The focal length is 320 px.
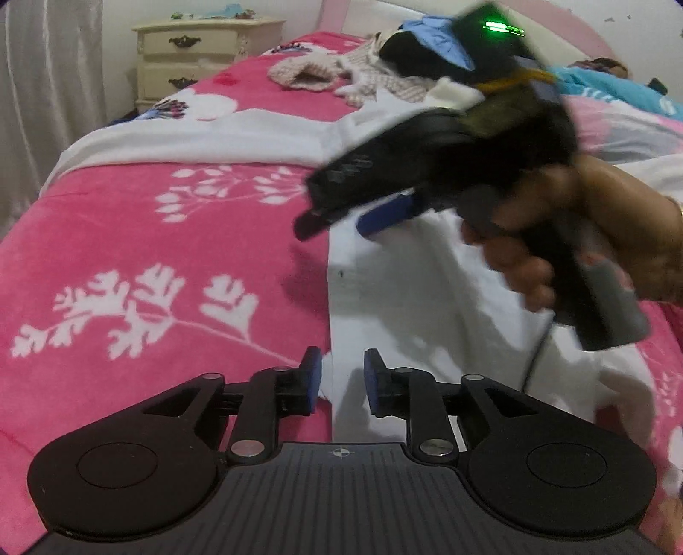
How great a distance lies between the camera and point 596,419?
0.656 ft

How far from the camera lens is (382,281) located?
0.242 meters

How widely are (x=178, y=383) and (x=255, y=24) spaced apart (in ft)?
3.848

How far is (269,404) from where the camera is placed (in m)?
0.080

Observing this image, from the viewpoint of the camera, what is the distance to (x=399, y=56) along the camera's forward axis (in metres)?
0.509

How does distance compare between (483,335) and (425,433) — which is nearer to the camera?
(425,433)

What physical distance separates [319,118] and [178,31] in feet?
3.221

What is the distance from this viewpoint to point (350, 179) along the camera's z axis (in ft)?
0.509

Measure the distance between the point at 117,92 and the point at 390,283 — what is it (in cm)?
146.3

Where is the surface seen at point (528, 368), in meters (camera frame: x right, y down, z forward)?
(0.143, 0.067, 0.216)

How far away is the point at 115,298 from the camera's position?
0.174 meters

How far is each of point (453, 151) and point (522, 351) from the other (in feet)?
0.599

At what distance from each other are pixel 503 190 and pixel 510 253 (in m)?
0.031

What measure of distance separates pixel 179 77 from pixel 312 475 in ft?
4.537

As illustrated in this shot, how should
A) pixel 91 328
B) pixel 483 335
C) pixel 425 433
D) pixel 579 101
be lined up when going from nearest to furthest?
pixel 425 433, pixel 91 328, pixel 483 335, pixel 579 101

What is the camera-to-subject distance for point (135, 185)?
0.243m

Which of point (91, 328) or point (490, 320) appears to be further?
point (490, 320)

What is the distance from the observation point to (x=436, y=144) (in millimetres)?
123

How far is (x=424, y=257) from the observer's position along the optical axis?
26.8cm

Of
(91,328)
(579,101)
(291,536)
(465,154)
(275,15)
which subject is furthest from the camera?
(275,15)

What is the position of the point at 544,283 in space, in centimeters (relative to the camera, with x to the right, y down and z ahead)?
(9.6, 0.1, 13.4)

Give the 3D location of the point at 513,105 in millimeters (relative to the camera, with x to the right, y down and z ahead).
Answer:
(66, -70, 100)

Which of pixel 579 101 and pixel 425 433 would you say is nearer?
pixel 425 433
